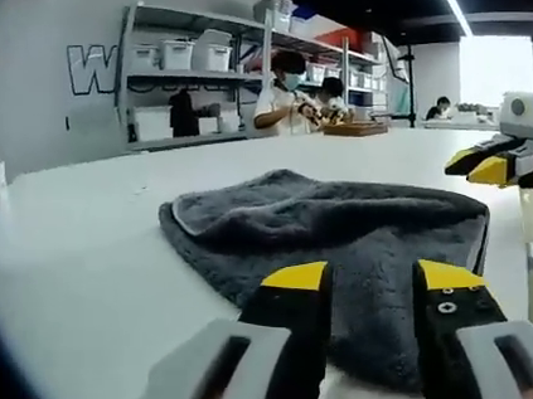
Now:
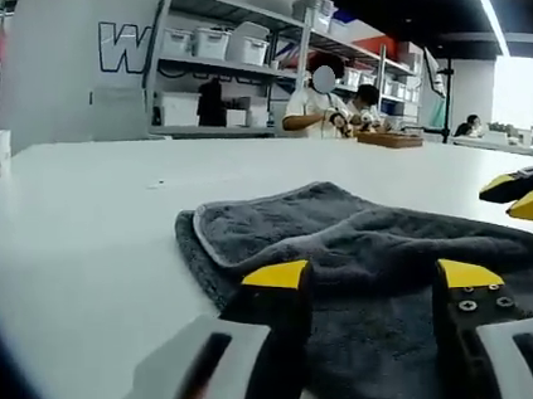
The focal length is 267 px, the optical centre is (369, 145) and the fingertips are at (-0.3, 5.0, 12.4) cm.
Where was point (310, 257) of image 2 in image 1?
[259, 219]
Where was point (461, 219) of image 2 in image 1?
[395, 186]
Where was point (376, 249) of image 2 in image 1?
[311, 211]
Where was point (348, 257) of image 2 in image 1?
[291, 219]
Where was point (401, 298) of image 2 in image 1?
[331, 249]
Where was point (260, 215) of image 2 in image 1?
[227, 200]
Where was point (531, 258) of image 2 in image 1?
[457, 215]
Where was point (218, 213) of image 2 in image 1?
[193, 202]
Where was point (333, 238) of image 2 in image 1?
[280, 207]
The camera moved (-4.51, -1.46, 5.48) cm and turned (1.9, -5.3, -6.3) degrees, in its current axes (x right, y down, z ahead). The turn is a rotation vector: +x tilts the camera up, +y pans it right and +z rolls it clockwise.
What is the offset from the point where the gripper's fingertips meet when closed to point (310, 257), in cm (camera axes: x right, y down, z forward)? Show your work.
Match in image 1: (259, 219)
Lens distortion: large, but it has little effect on this depth
Corrected for the turn = (259, 219) rotated by (-1.9, 5.3, 6.3) degrees = (278, 215)
Parallax in y = 215 − 257 = -42 px
Pixels from centre = 215 − 145 = 70 px
Depth = (focal length × move down − pixels from centre × move ahead) / parallax = (267 × (-1.46) − 70 × 5.48) / (-42) = (-389.82 − 383.6) / (-42) = -773.42 / (-42) = 18.4 cm
Right of the camera ≈ -4.4 cm
Down from the camera ≈ 8.4 cm
Offset = (right, down, depth) − fingertips = (-4.4, 8.4, 18.4) − (-0.3, 5.0, 12.4) = (-4.1, 3.4, 6.0) cm
Would the fingertips close on that exact spot? no
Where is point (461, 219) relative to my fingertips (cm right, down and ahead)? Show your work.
Match in image 1: (395, 186)
Lens distortion: too large to triangulate
Estimated depth ≈ 26.0 cm
Right of the camera ≈ 9.6 cm
Down from the camera ≈ 7.8 cm
Offset = (right, down, depth) − fingertips = (9.6, 7.8, 26.0) − (-0.3, 5.0, 12.4) = (9.9, 2.8, 13.6) cm
Would the fingertips close on that exact spot? no
